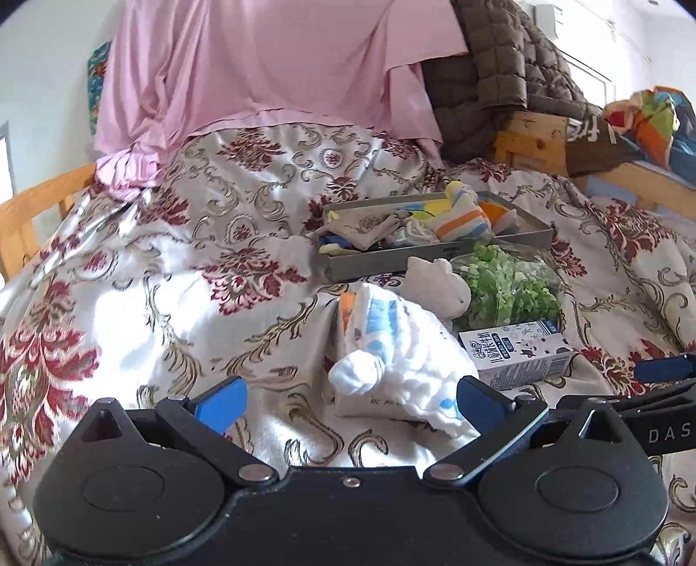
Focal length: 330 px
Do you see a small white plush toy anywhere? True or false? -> True
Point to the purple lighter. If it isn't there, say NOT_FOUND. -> NOT_FOUND
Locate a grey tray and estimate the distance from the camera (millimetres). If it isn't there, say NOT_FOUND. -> column 391, row 261, 440 mm
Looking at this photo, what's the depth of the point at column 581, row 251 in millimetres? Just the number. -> 441
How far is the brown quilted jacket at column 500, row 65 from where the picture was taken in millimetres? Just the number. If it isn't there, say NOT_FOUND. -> 628
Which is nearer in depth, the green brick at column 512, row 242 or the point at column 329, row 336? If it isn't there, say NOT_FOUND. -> NOT_FOUND
